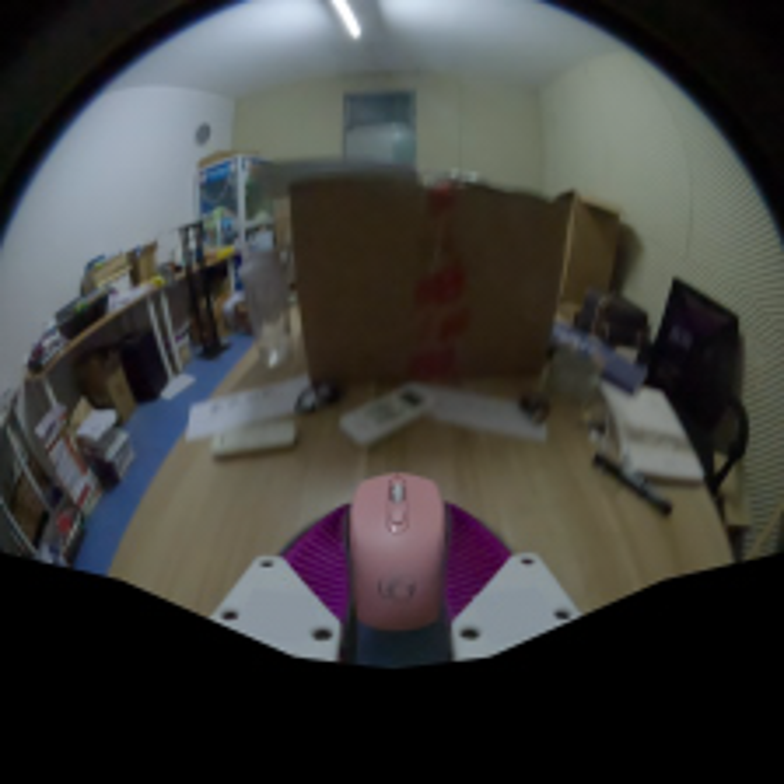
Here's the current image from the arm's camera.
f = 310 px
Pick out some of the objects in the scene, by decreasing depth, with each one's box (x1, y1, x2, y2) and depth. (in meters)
- cardboard box: [556, 192, 620, 304], 1.516 m
- clear plastic bottle: [238, 231, 290, 368], 0.467 m
- white paper sheet: [413, 385, 546, 441], 0.426 m
- white remote control: [340, 385, 434, 444], 0.424 m
- white paper sheet: [186, 374, 312, 441], 0.420 m
- cardboard box: [290, 175, 567, 385], 0.401 m
- white remote control: [214, 420, 298, 458], 0.370 m

